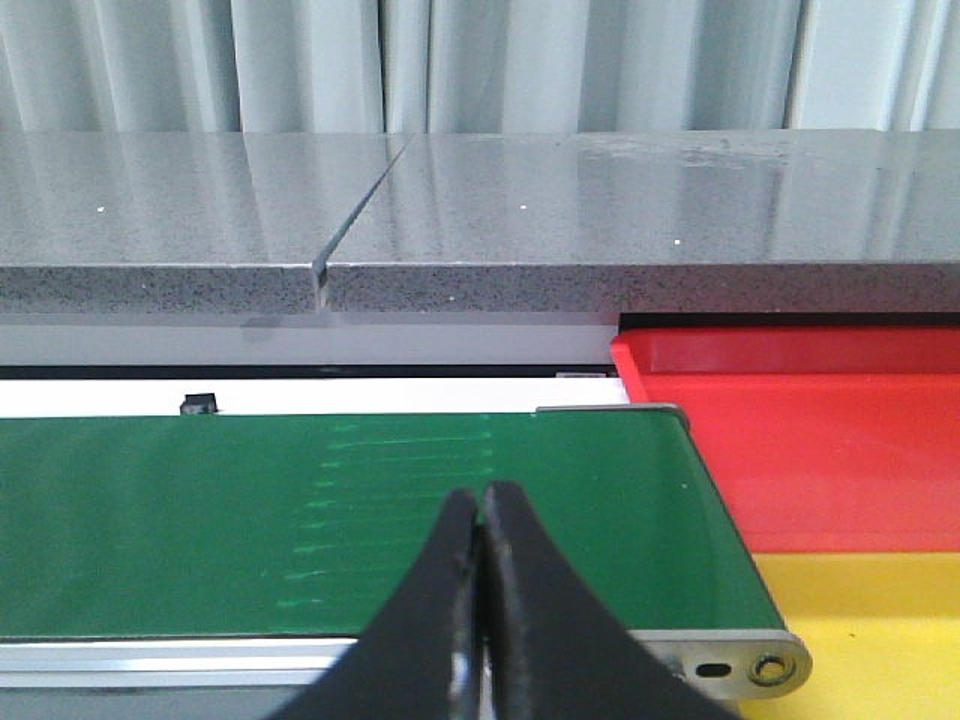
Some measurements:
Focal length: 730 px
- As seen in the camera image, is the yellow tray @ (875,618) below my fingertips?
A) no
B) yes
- B)
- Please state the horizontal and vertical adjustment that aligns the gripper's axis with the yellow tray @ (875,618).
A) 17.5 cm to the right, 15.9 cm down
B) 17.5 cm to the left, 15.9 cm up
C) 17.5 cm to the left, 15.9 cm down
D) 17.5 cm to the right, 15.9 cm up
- A)
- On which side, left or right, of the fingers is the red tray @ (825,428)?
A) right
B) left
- A)
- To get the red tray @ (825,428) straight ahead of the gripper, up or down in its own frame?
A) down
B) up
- A)
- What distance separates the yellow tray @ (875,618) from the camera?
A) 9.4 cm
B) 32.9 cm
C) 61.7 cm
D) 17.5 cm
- B)
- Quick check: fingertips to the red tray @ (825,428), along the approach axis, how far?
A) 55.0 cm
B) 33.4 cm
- B)
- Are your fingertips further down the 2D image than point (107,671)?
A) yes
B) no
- B)
